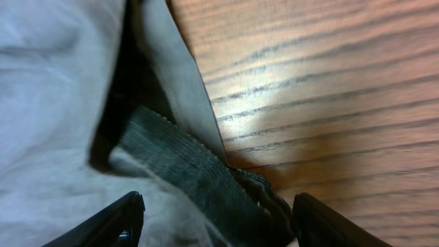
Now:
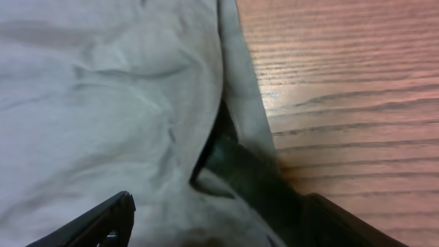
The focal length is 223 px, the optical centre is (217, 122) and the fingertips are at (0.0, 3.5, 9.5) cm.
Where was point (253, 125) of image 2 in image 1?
[189, 94]
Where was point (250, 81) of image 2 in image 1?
[177, 42]
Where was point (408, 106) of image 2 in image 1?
[365, 45]
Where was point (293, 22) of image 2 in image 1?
out of view
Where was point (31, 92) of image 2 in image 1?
out of view
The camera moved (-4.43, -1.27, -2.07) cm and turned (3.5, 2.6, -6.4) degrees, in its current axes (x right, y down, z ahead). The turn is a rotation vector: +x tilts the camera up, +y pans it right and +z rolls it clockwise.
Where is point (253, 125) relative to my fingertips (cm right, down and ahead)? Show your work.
Same point in image 1: (189, 94)
Lens distortion: small
With the camera's turn undone = (189, 94) rotated by (-3.5, -2.6, 6.4) degrees = (181, 104)
Disparity in x = 181 − 253 = -72 px
Pixels from centre = 181 − 217 = -36 px
Depth = (focal length × move right − pixels from centre × move ahead) ÷ disparity = (223 × (-4.43) − (-36) × (-2.07)) ÷ (-72) = (-987.89 − 74.52) ÷ (-72) = -1062.41 ÷ (-72) = 14.8 cm
Right of the camera = (x − centre x) × depth ÷ focal length = (253 − 217) × 14.8 ÷ 223 = 2.4 cm
Down from the camera = (y − centre y) × depth ÷ focal length = (125 − 122) × 14.8 ÷ 223 = 0.2 cm
From the fingertips = (right, down, depth) − fingertips = (2.4, 0.2, 14.8) − (0.0, 3.5, 9.5) = (2.4, -3.3, 5.3) cm
If I closed now, would that point be between the fingertips? no
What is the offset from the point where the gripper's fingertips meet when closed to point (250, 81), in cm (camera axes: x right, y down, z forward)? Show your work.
Same point in image 1: (177, 42)
Lens distortion: small
With the camera's turn undone = (177, 42) rotated by (-3.5, -2.6, 6.4) degrees = (176, 52)
Disparity in x = 176 − 250 = -74 px
Pixels from centre = 176 − 217 = -41 px
Depth = (focal length × move right − pixels from centre × move ahead) ÷ disparity = (223 × (-4.43) − (-41) × (-2.07)) ÷ (-74) = (-987.89 − 84.87) ÷ (-74) = -1072.76 ÷ (-74) = 14.5 cm
Right of the camera = (x − centre x) × depth ÷ focal length = (250 − 217) × 14.5 ÷ 223 = 2.1 cm
Down from the camera = (y − centre y) × depth ÷ focal length = (81 − 122) × 14.5 ÷ 223 = -2.7 cm
From the fingertips = (right, down, depth) − fingertips = (2.1, -2.7, 14.5) − (0.0, 3.5, 9.5) = (2.1, -6.2, 5.0) cm
If I closed now, would that point be between the fingertips? no
